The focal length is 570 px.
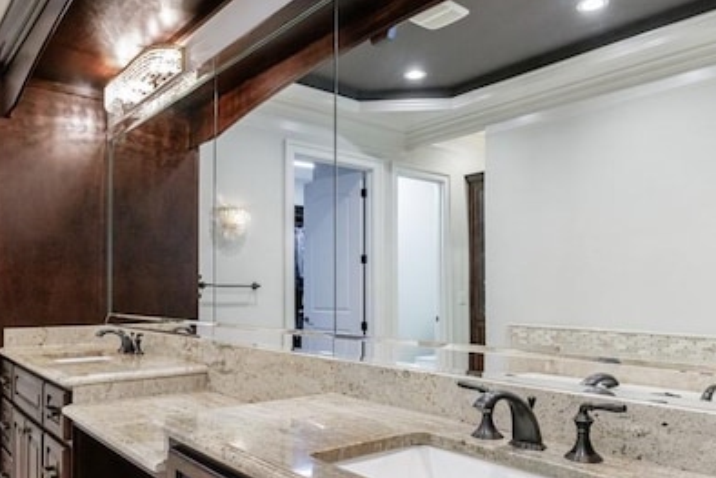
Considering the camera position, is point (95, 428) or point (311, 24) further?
point (311, 24)

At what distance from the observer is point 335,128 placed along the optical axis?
2121 mm

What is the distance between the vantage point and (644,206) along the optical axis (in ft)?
4.09

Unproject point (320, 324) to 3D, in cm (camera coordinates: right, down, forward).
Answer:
(-14, 32, 208)

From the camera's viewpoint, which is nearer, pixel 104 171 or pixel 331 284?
pixel 331 284

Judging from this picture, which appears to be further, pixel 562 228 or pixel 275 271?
pixel 275 271

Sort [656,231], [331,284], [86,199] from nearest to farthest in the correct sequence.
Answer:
[656,231] → [331,284] → [86,199]

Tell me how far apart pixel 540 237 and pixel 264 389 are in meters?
1.15

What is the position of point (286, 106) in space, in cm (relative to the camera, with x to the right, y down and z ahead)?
(-29, -53, 237)

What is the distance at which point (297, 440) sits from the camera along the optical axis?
1.22 m

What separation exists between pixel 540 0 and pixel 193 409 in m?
1.61

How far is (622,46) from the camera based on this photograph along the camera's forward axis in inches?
51.1

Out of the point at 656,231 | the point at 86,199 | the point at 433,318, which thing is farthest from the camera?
the point at 86,199

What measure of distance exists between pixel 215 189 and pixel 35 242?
3.80ft

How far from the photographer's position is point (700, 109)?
1171mm

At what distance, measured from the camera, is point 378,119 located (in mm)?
1932

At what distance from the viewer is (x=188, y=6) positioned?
2.51 meters

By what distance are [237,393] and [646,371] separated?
4.97 ft

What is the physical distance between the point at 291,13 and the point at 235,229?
958 mm

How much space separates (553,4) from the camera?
145 cm

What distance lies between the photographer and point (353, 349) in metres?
1.84

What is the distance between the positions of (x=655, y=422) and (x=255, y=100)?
6.53 ft

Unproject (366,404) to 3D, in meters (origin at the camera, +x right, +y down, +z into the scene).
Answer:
(0.02, 0.48, 1.63)
